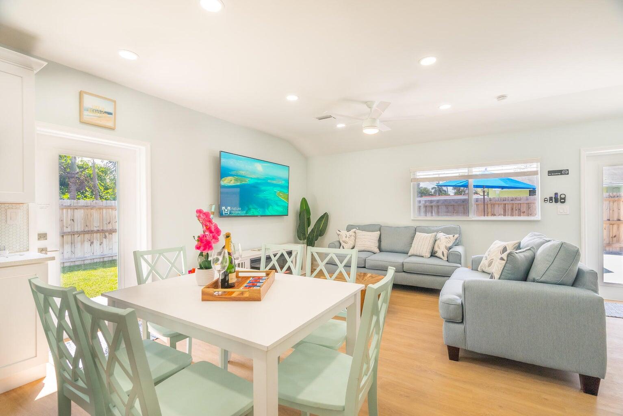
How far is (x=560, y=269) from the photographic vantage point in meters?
2.07

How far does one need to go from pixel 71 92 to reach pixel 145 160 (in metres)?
0.84

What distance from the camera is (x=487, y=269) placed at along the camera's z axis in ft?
10.3

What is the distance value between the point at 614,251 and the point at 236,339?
5.08 m

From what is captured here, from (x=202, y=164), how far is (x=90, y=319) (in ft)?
9.99

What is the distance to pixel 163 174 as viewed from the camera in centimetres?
338

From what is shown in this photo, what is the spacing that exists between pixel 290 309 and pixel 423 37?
2112 millimetres

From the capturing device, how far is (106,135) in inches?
112

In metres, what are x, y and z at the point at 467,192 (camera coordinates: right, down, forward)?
(2.53, -0.25, 4.75)

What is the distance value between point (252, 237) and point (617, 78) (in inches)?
183

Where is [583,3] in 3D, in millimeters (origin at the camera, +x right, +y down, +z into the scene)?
(1671, -1258, 1806)

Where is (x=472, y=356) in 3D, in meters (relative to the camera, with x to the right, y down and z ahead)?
(1.33, 1.22, 2.42)

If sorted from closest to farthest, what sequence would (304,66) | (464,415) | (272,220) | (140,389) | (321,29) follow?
(140,389)
(464,415)
(321,29)
(304,66)
(272,220)

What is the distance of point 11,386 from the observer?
6.58 ft

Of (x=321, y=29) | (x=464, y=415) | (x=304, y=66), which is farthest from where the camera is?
(x=304, y=66)

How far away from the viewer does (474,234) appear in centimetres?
465

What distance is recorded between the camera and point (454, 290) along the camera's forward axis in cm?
258

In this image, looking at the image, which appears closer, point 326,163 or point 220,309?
point 220,309

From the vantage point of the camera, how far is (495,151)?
14.8 feet

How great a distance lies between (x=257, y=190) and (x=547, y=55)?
3.70 meters

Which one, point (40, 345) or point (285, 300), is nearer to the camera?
point (285, 300)

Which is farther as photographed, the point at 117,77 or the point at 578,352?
the point at 117,77

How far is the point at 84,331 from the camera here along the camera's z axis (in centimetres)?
107
